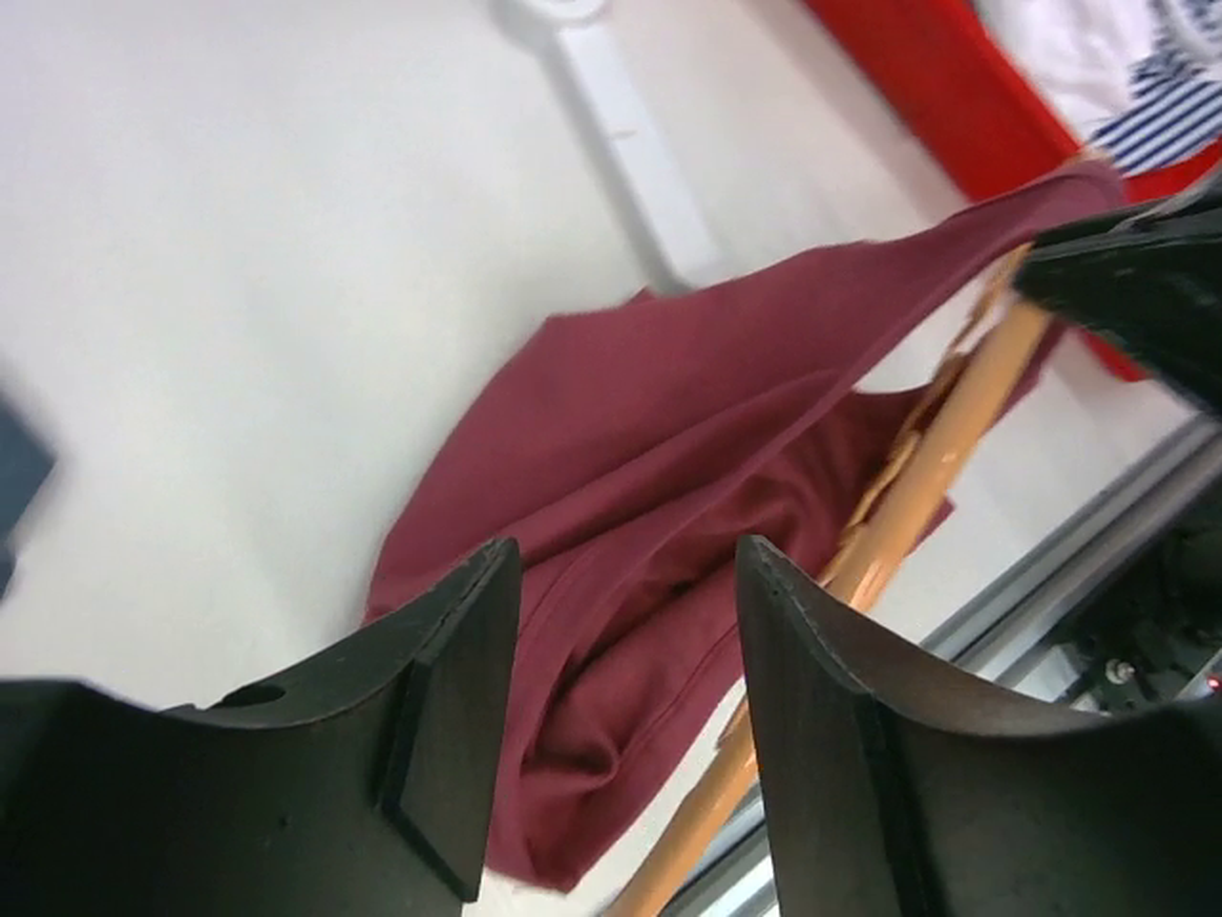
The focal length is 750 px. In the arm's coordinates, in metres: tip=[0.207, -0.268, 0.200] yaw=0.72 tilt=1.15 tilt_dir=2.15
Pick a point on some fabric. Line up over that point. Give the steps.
Fabric: pixel (652, 430)
Where the gripper would land: (500, 607)
Gap right in the image ~ 0.054 m
Gap up in the image ~ 0.071 m
Image right, in the arm's axes = (cos(yaw), sin(yaw)) = (cos(0.72), sin(0.72)) = (0.752, 0.659)
Image up, in the arm's axes = (-sin(yaw), cos(yaw)) = (-0.659, 0.752)
Move = gap right * image right + gap up * image up = 0.054 * (0.752, 0.659) + 0.071 * (-0.659, 0.752) = (-0.006, 0.089) m
New position = tip + move = (0.207, -0.268) + (-0.006, 0.089) = (0.201, -0.179) m
Distance to move = sqrt((-0.006)**2 + 0.089**2) = 0.089 m
Lined up already (within 0.02 m)? 0.089 >= 0.02, so no
